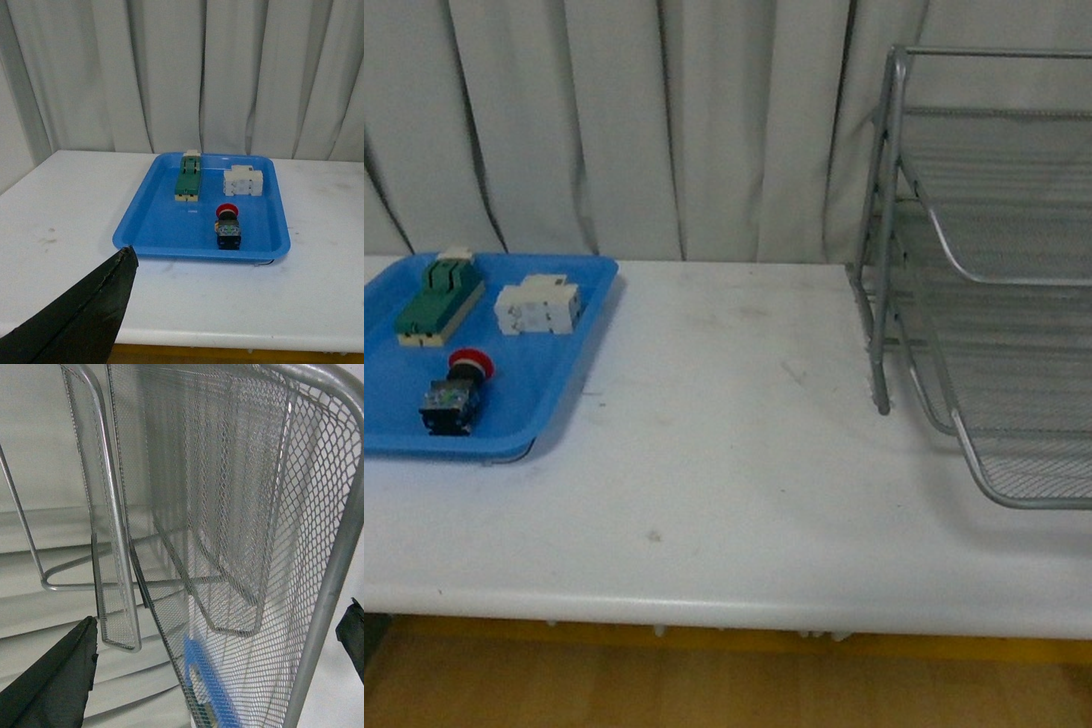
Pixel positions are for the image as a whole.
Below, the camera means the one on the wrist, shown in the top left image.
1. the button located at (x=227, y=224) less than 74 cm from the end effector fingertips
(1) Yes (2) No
1
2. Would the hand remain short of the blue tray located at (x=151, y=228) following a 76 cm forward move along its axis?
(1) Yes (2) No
2
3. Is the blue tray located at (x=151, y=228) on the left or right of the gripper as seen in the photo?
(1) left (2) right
1
